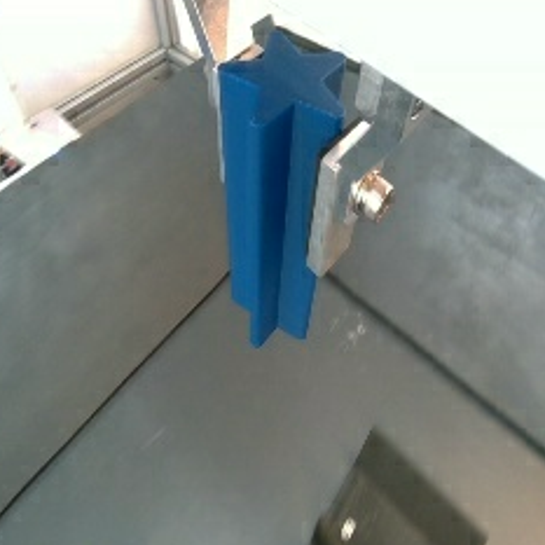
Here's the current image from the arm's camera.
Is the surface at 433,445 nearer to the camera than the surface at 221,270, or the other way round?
In the depth comparison of the surface at 221,270 and the surface at 433,445, the closer one is the surface at 433,445.
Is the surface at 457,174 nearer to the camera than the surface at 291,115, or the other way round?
In the depth comparison of the surface at 291,115 and the surface at 457,174, the closer one is the surface at 291,115.
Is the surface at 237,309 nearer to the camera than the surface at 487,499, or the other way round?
In the depth comparison of the surface at 487,499 and the surface at 237,309, the closer one is the surface at 487,499.
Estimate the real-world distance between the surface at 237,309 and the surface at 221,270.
The real-world distance between the surface at 237,309 and the surface at 221,270 is approximately 2.0 inches.
